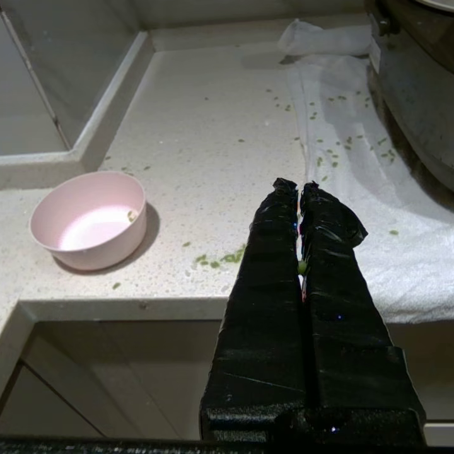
The physical width of the small pale pink bowl at (90, 215) comes out to 12.1 cm.
The small pale pink bowl at (90, 215) sits 48.7 cm from the camera.
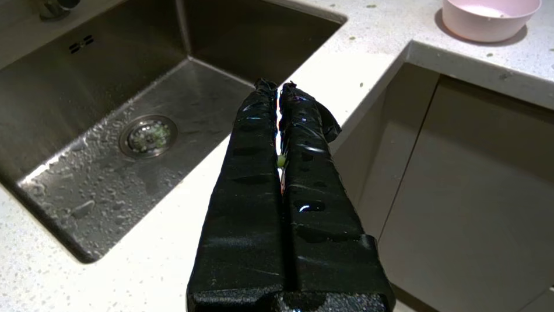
The physical width of the sink drain at (150, 133) comes out to 11.3 cm.
The small pale pink bowl at (491, 3) sits 57.2 cm from the camera.
